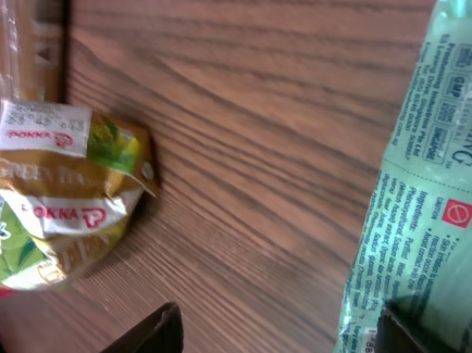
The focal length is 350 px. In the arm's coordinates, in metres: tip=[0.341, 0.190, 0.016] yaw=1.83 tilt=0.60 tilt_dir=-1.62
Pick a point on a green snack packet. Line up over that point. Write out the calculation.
Green snack packet: at (1, 256)
Spot straight below the gripper: (328, 278)
Gap right in the image ≈ -0.153 m
Gap up in the image ≈ -0.016 m (as if seen from straight overhead; perspective puts the point's pixel above the landing spot)
Image right, in the arm's axes = (cos(yaw), sin(yaw)) = (cos(1.83), sin(1.83)) = (-0.256, 0.967)
Image up, in the arm's axes = (-sin(yaw), cos(yaw)) = (-0.967, -0.256)
Move = gap right * image right + gap up * image up = -0.153 * (-0.256, 0.967) + (-0.016) * (-0.967, -0.256) = (0.055, -0.144) m
Goal = tip + move = (0.341, 0.190) + (0.055, -0.144) = (0.396, 0.046) m
Length of the move = sqrt(0.055^2 + (-0.144)^2) = 0.154 m
Already lined up (within 0.02 m)? 0.154 >= 0.02, so no
